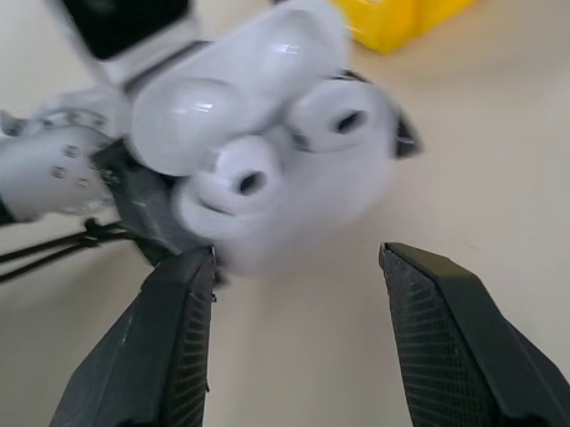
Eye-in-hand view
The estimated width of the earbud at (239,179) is 23 mm.
